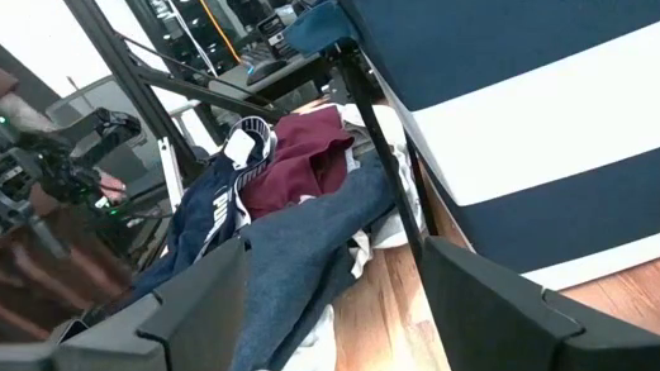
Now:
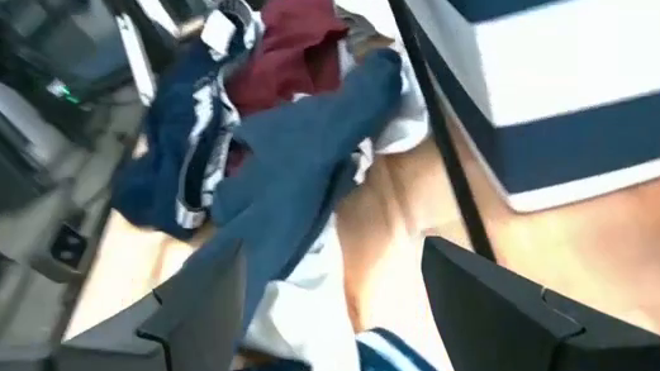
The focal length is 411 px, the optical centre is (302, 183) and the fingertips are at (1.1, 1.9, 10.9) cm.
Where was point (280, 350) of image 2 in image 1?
out of view
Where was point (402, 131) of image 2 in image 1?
[398, 226]
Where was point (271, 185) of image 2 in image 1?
[264, 274]
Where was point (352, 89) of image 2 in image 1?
[348, 186]
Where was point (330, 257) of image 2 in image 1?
[322, 351]
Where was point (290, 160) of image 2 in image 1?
[284, 251]
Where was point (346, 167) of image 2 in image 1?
[341, 259]
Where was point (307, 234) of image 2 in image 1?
[297, 322]
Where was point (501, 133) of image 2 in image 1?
[466, 212]
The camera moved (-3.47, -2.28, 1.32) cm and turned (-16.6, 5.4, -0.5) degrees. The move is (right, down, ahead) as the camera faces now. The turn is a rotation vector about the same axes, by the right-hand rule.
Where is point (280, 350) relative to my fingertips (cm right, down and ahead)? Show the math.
Match in image 1: out of view, so can't triangulate
Depth by eye: about 25.8 cm
Right of the camera = (x - centre x) * depth / focal length = (280 - 302) * 25.8 / 411 = -1.4 cm
Down from the camera = (y - centre y) * depth / focal length = (350 - 183) * 25.8 / 411 = 10.5 cm
From the fingertips = (right, down, depth) - fingertips = (-1.4, 10.5, 25.8) - (1.1, 1.9, 10.9) = (-2.5, 8.6, 14.9) cm
Between the fingers? no
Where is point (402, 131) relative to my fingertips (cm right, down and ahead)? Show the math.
Match in image 1: (398, 226)
Lens distortion: small
With the camera's turn undone = (398, 226) rotated by (16.6, -5.4, 0.5) degrees = (359, 107)
Shift in x = 359 - 402 = -43 px
Pixels from centre = 359 - 302 = 57 px
Depth = (focal length * move right - pixels from centre * move ahead) / shift = (411 * (-3.47) - 57 * 1.32) / (-43) = (-1426.17 - 75.24) / (-43) = -1501.41 / (-43) = 34.9 cm
Right of the camera = (x - centre x) * depth / focal length = (402 - 302) * 34.9 / 411 = 8.5 cm
Down from the camera = (y - centre y) * depth / focal length = (131 - 183) * 34.9 / 411 = -4.4 cm
From the fingertips = (right, down, depth) - fingertips = (8.5, -4.4, 34.9) - (1.1, 1.9, 10.9) = (7.4, -6.3, 24.0) cm
Between the fingers? no
